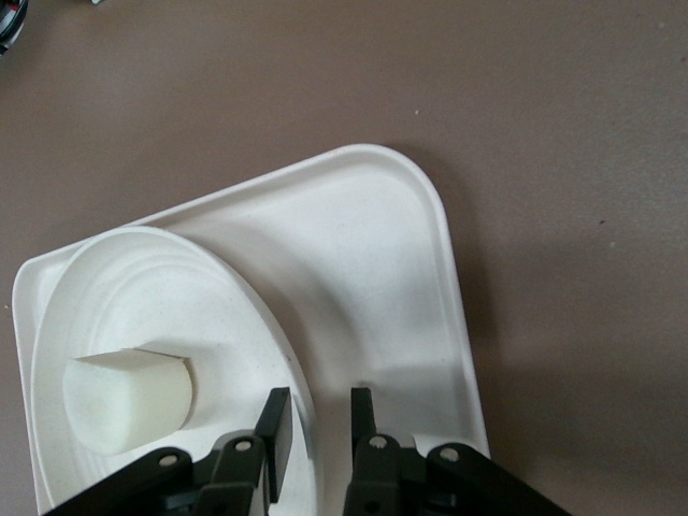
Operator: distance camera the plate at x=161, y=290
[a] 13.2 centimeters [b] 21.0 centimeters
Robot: b
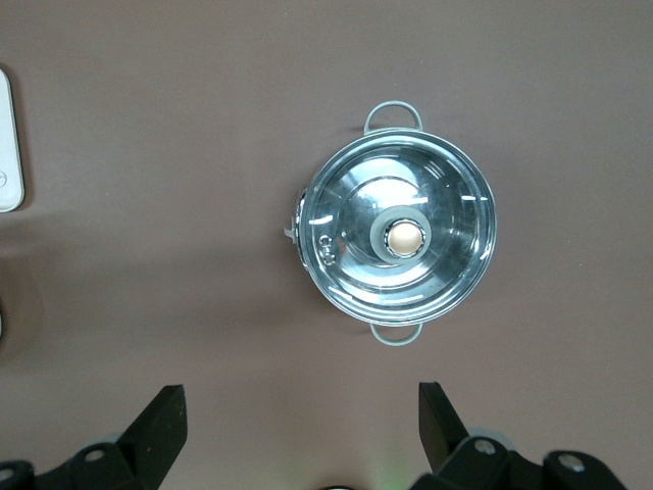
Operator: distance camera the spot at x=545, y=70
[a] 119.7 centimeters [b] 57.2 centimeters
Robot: b
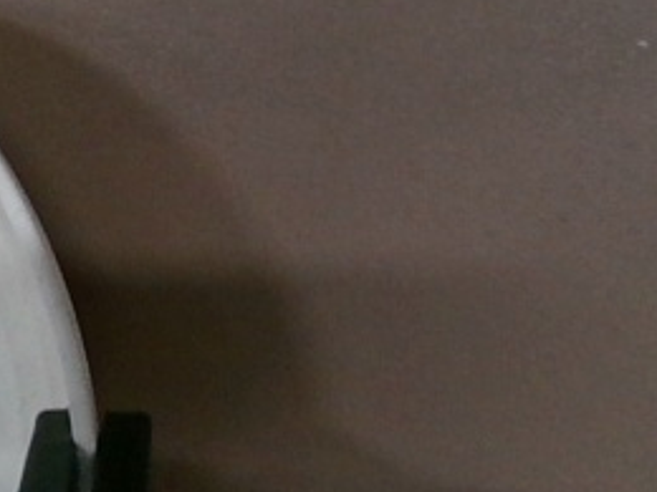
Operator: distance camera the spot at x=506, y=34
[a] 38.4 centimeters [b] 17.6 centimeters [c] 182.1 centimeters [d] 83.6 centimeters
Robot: b
